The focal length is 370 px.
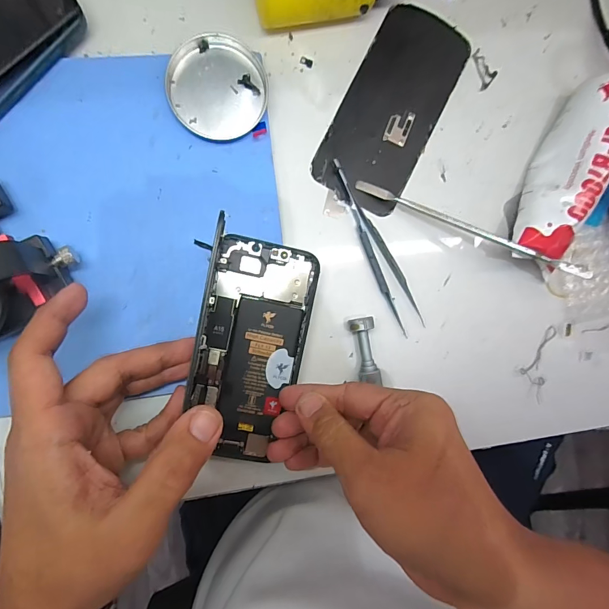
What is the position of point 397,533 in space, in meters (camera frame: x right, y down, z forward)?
(0.043, 0.107, 0.166)

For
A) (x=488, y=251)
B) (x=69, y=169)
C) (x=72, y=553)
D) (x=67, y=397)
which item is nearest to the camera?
(x=72, y=553)

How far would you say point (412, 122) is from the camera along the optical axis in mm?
291

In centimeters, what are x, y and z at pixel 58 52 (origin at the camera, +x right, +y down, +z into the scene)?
(-15.6, -15.7, 24.4)

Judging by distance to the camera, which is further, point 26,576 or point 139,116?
point 139,116

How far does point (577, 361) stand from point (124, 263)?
34.5 cm

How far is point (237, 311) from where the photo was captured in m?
0.25

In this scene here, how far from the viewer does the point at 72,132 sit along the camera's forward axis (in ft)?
0.80

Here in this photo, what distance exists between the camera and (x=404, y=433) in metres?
0.19

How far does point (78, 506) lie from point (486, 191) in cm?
32.9

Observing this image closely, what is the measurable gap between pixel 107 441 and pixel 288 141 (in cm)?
23.1

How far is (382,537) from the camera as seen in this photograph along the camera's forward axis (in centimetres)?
16.9

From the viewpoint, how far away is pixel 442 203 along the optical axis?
294 millimetres

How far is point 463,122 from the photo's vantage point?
0.30m

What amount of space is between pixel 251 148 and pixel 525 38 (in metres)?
0.23

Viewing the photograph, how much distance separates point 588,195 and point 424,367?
160mm

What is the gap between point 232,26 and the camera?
0.911 feet

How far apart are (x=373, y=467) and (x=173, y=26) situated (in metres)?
0.31

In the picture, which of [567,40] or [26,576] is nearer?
[26,576]

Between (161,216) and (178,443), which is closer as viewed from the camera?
(178,443)

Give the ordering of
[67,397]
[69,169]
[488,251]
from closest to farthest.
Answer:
[67,397] < [69,169] < [488,251]

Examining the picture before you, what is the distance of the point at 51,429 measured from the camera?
6.21 inches

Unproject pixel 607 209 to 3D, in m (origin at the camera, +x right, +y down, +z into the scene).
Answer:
(0.227, -0.069, 0.303)
